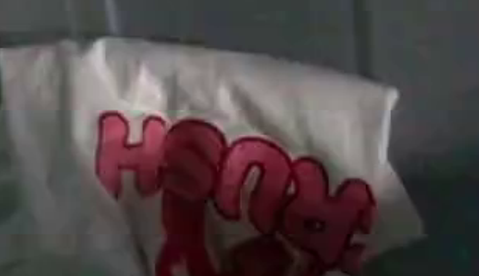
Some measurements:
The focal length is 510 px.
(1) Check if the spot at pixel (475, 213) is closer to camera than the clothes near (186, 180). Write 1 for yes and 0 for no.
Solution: 0
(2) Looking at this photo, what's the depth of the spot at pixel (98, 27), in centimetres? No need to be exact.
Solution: That's 16 cm.
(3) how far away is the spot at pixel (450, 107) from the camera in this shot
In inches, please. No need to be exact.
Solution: About 7 in.
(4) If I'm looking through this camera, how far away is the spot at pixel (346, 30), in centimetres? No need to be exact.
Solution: Its depth is about 16 cm.
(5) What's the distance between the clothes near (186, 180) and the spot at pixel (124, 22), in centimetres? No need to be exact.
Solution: About 5 cm.
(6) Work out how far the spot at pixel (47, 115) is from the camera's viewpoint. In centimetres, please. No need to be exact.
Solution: The spot at pixel (47, 115) sits about 15 cm away.
